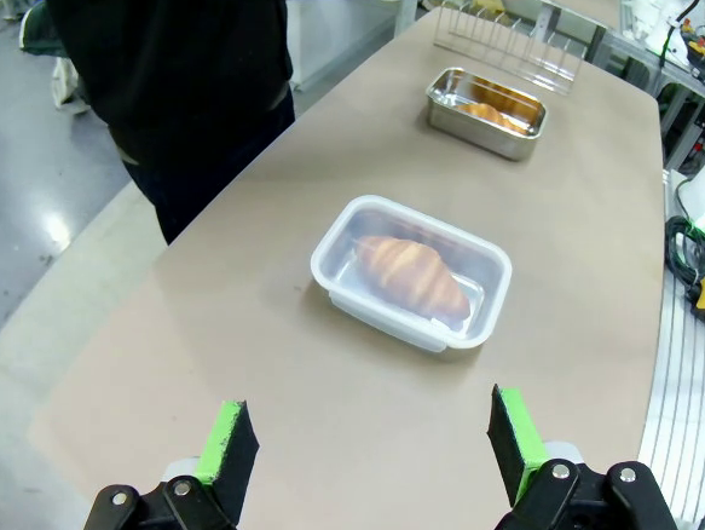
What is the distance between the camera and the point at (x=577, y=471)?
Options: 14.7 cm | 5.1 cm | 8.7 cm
8.7 cm
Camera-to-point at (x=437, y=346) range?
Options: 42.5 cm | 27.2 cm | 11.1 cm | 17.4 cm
42.5 cm
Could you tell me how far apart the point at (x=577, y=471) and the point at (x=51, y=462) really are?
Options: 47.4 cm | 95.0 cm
47.4 cm
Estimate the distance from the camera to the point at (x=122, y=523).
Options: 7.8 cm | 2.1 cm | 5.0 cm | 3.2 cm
7.8 cm
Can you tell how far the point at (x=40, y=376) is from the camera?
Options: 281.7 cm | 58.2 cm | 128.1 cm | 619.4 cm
128.1 cm
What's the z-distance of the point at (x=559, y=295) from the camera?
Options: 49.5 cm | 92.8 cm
49.5 cm
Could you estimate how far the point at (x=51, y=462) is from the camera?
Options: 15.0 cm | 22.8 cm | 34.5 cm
34.5 cm
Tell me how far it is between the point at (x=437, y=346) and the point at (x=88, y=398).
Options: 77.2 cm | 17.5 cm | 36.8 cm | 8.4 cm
36.8 cm
